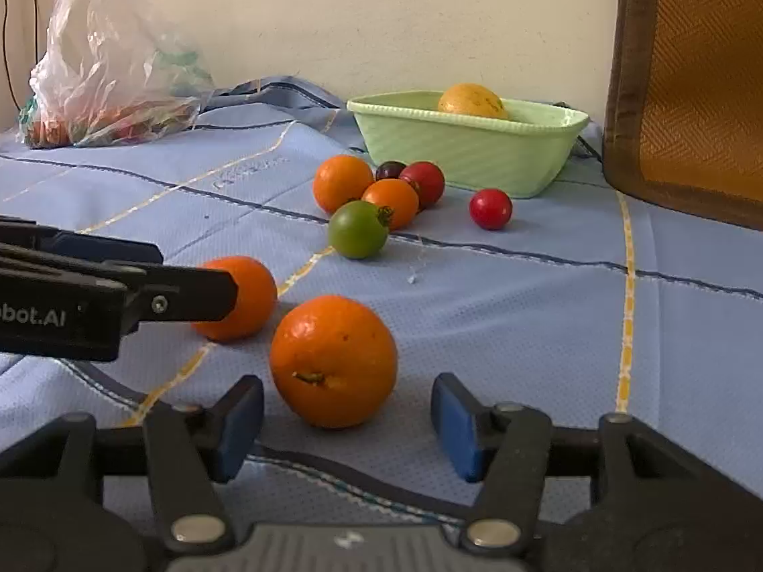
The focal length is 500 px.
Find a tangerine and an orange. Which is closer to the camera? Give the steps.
Tangerine: at (241, 297), depth ≈ 19.0 cm
Orange: at (332, 359), depth ≈ 13.2 cm
Compare the depths: 13.2 < 19.0
Answer: orange
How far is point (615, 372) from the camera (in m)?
0.17
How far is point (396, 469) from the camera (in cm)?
14.4
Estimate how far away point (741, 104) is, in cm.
35.4
